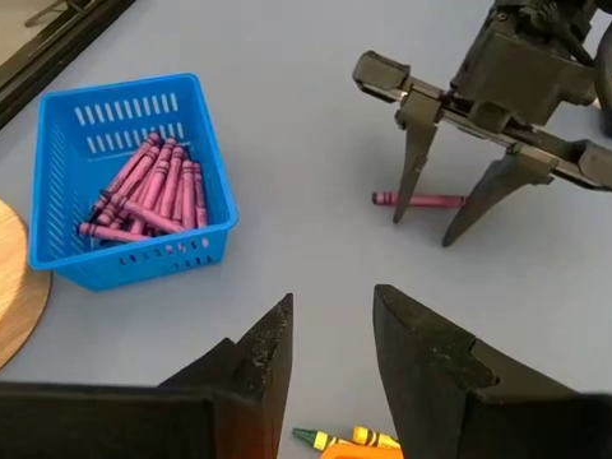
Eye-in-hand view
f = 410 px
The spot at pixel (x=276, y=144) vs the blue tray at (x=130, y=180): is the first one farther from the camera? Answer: yes
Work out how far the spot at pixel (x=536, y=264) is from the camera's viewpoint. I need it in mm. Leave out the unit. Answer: 301
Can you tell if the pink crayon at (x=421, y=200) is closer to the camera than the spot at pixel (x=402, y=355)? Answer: no
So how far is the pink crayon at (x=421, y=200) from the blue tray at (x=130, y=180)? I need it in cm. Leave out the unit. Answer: 21.9
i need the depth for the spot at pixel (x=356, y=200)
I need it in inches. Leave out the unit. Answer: 12.7
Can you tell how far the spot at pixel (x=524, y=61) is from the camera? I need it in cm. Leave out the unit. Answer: 21.3
